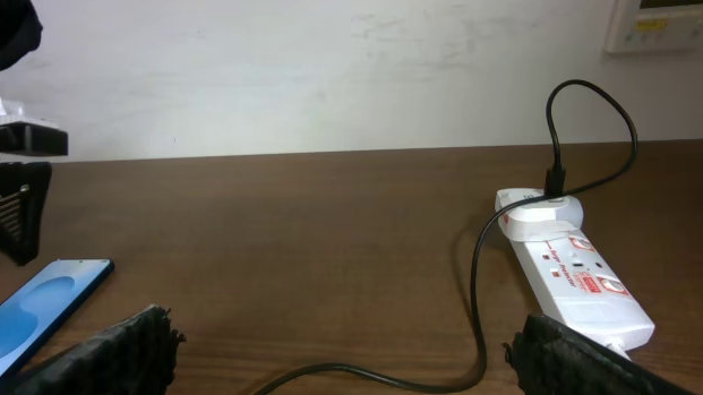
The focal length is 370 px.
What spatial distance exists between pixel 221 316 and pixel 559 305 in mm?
278

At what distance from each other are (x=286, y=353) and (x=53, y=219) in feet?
1.372

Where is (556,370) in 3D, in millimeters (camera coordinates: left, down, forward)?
(-44, 37, 79)

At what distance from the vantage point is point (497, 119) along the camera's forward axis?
23.20 inches

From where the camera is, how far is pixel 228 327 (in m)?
0.312

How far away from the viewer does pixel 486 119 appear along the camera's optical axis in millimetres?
590

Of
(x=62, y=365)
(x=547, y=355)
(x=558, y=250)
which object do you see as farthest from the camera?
(x=558, y=250)

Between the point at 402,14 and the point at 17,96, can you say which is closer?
the point at 402,14

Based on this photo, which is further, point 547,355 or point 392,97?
point 392,97

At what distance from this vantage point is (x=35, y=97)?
1.993 feet

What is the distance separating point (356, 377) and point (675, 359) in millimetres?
228

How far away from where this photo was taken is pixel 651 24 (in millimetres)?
500

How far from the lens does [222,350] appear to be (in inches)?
11.48

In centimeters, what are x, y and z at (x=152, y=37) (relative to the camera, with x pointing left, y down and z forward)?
(30.5, -24.4, 55.1)

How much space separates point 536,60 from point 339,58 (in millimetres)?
294

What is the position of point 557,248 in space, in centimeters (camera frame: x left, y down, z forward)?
(-18.6, 4.6, 33.3)

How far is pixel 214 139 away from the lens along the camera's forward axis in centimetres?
63.1

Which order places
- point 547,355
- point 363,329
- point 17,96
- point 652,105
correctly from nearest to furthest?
point 547,355 < point 363,329 < point 652,105 < point 17,96

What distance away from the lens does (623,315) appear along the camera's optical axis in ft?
0.878

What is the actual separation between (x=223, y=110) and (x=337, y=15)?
0.239 meters

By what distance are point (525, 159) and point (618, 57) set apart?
0.195m

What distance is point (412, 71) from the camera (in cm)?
55.9

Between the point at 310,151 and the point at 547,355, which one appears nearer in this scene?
the point at 547,355
